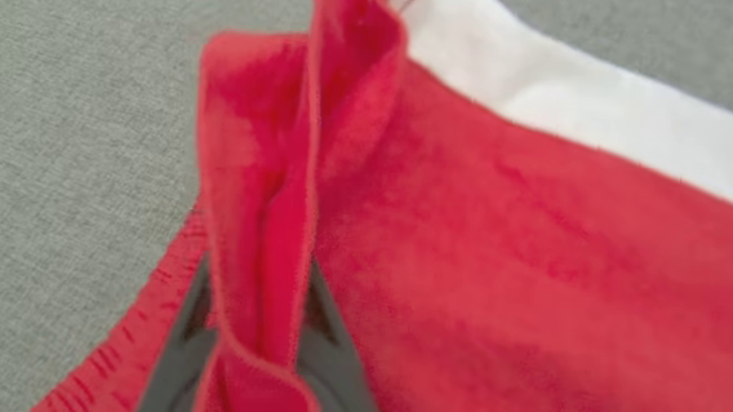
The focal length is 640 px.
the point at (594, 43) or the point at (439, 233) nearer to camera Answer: The point at (439, 233) is closer.
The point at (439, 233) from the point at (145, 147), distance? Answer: Just about 9.9 centimeters.
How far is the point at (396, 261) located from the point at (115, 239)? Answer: My estimate is 8.3 centimeters.
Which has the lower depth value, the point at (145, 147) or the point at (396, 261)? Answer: Pretty sure it's the point at (396, 261).
